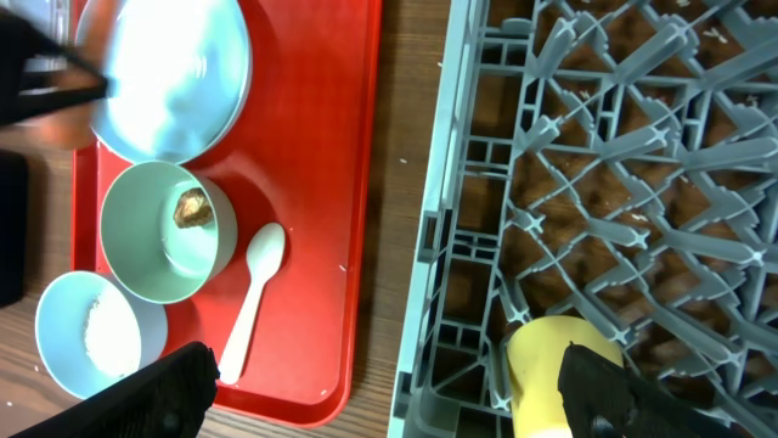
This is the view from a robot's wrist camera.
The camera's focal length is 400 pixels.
- will need to grip the small brown food scrap located at <192, 214>, how wide is it
Answer in a sentence.
- I'd say 32 millimetres.
- What's the range from the camera to the small brown food scrap located at <192, 214>? Tell me briefly.
- Around 330 millimetres.
